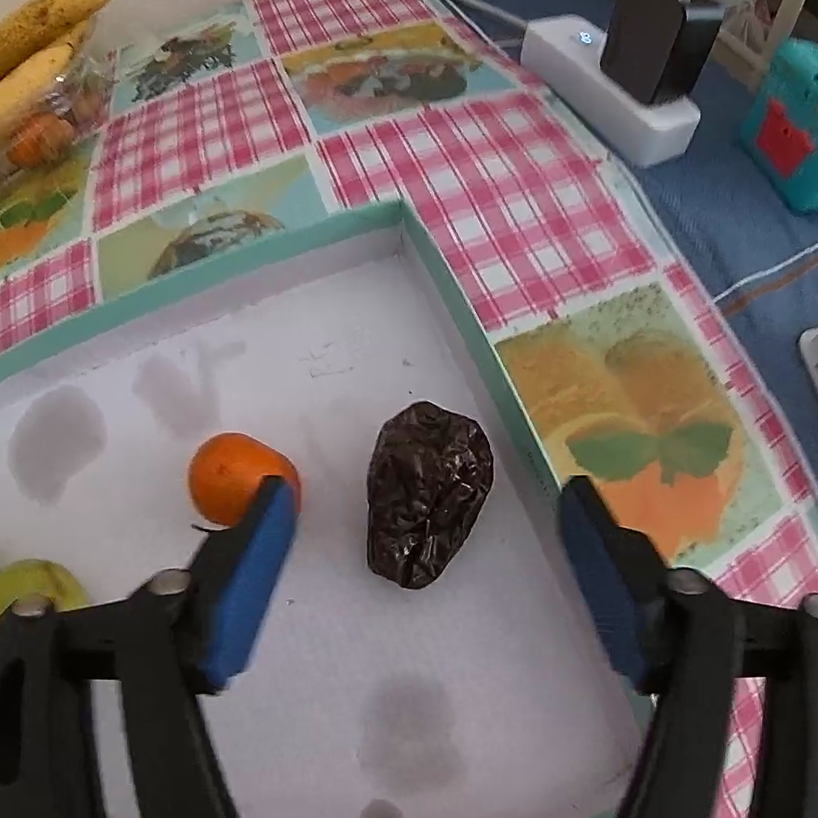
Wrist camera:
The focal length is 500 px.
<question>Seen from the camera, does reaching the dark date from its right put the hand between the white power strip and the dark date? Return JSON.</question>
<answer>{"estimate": "yes"}</answer>
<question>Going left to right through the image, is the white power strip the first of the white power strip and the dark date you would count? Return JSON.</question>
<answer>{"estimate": "no"}</answer>
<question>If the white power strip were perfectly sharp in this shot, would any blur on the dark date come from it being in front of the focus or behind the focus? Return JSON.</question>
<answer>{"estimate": "in front of the focus"}</answer>
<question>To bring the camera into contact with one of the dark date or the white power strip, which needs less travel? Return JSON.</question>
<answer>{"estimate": "the dark date"}</answer>
